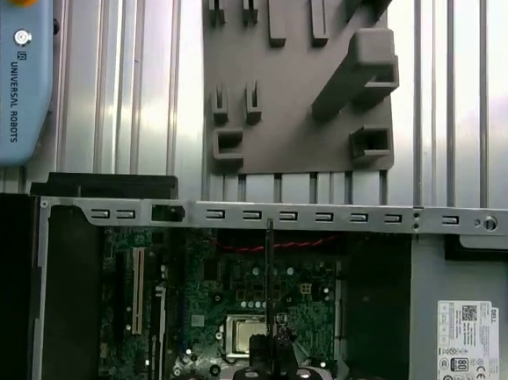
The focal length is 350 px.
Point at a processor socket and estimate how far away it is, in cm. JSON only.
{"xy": [241, 326], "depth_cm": 35.9}
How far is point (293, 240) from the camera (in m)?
0.221
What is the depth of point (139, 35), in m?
0.382
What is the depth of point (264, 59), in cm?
38.1
